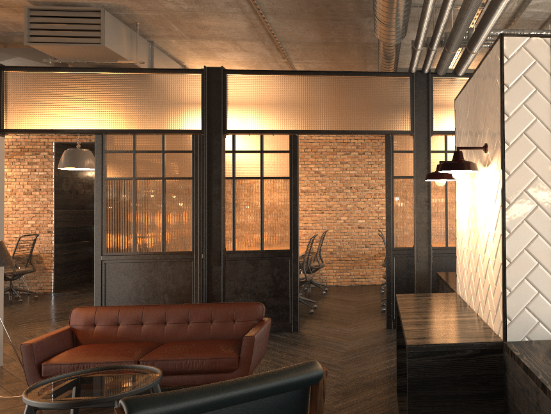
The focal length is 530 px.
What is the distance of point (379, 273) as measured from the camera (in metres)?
9.79

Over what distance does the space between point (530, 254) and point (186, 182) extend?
195 inches

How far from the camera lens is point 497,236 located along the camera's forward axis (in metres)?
2.14

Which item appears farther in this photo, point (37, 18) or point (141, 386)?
point (37, 18)

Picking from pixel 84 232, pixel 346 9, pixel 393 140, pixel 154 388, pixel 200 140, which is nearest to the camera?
pixel 154 388

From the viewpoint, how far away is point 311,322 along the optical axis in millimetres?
6757

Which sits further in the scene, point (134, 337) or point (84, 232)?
point (84, 232)

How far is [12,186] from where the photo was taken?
10992 mm

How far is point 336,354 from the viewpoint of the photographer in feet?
17.0

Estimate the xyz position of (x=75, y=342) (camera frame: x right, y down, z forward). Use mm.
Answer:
(-1500, 1067, 4850)

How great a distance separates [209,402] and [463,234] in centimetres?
182

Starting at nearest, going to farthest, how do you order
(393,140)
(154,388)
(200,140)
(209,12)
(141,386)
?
(141,386) < (154,388) < (209,12) < (393,140) < (200,140)

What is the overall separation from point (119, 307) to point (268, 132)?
1.95 m

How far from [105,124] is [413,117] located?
2.87m

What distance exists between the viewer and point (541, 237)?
79.5 inches

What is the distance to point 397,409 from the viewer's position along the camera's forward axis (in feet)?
11.0

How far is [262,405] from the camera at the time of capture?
6.85 ft

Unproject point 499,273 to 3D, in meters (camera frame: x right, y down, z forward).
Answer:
(0.93, 0.29, 2.12)

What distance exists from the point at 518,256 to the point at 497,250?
13 cm

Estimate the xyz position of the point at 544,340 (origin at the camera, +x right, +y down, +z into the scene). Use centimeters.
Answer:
(109, 56, 200)

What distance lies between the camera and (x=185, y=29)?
546 cm

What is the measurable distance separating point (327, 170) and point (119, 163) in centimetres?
420

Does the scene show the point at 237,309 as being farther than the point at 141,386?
Yes
